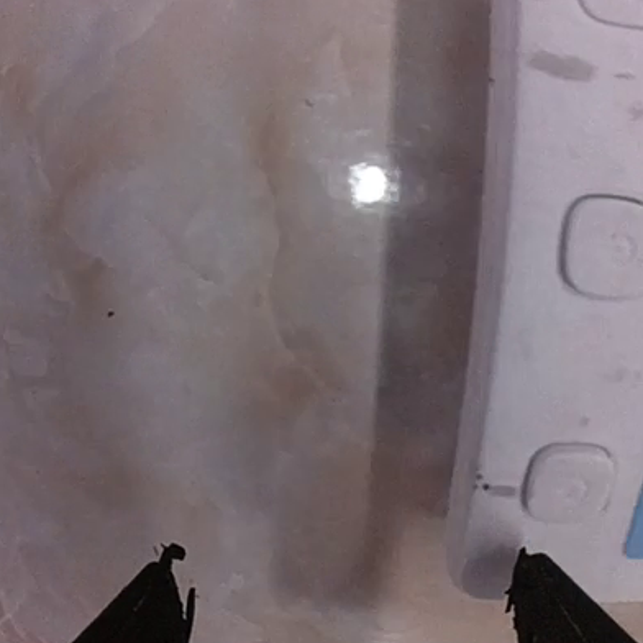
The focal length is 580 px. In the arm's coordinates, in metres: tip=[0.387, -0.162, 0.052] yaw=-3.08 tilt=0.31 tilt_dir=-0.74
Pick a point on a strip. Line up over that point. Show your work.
Strip: at (624, 251)
Spot straight below the gripper: (383, 471)
Offset right in the picture ≈ 0.043 m
Offset up in the picture ≈ 0.058 m
Picture right, in the arm's axes = (cos(yaw), sin(yaw)) = (cos(-3.08), sin(-3.08)) = (-0.998, -0.062)
Picture up, in the arm's axes = (-sin(yaw), cos(yaw)) = (0.062, -0.998)
Move = offset right × picture right + offset up × picture up = 0.043 × (-0.998, -0.062) + 0.058 × (0.062, -0.998) = (-0.039, -0.061) m
New position = tip + move = (0.387, -0.162) + (-0.039, -0.061) = (0.348, -0.223) m
Length of the move = √((-0.039)² + (-0.061)²) = 0.072 m
Already lined up (within 0.02 m)? 0.072 ≥ 0.02, so no
